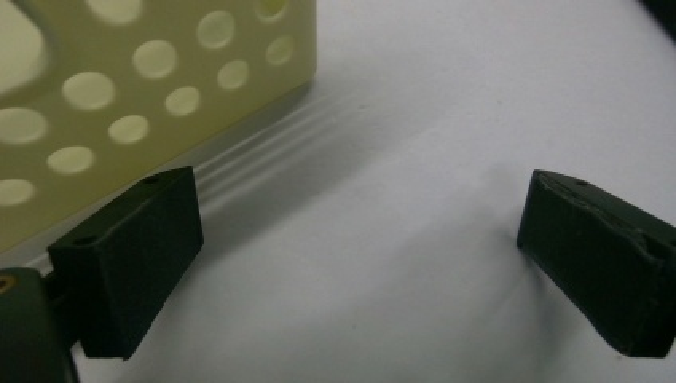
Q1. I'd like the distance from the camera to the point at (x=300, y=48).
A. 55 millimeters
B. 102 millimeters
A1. B. 102 millimeters

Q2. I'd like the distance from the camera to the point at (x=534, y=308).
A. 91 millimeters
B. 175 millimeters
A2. A. 91 millimeters

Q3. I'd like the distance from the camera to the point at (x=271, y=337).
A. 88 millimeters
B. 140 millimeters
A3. A. 88 millimeters

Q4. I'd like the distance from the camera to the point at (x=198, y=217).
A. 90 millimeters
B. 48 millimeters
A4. A. 90 millimeters

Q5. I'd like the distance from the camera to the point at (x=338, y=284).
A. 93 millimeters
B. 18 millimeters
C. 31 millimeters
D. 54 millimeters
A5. A. 93 millimeters

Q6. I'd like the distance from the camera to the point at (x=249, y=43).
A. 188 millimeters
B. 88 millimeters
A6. B. 88 millimeters

